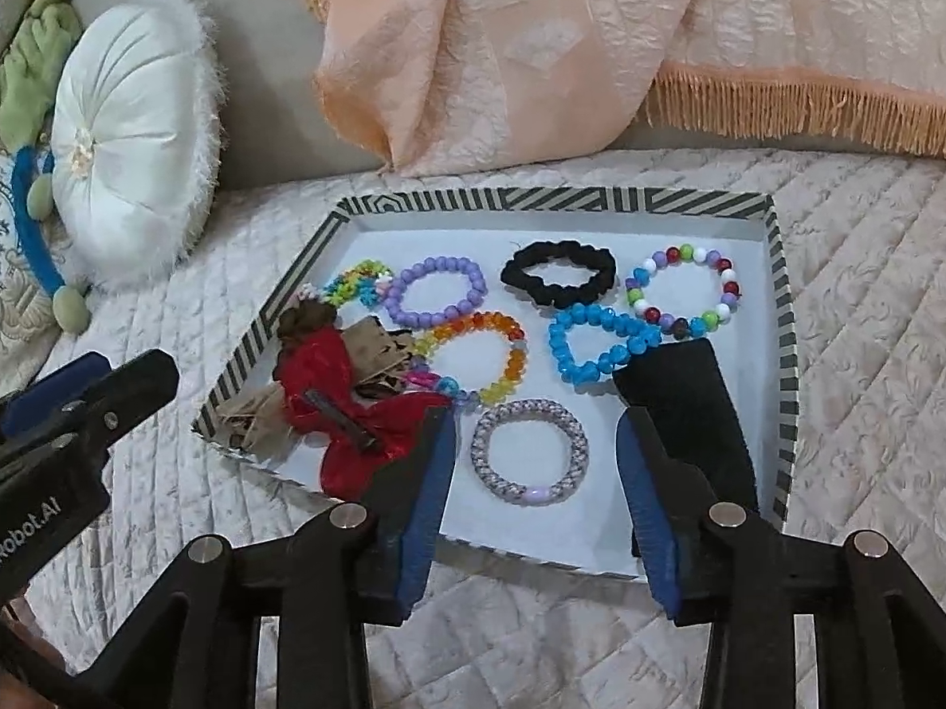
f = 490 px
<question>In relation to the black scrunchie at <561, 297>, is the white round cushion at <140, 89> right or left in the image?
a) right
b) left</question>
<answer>b</answer>
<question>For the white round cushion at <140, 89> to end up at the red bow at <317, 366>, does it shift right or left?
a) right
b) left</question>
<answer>a</answer>
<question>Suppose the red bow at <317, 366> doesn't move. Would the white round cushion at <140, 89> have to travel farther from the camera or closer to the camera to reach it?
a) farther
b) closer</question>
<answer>b</answer>
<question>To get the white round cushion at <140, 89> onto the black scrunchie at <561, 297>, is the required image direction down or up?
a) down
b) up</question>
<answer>a</answer>
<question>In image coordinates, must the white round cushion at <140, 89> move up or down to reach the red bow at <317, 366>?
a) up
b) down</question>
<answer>b</answer>
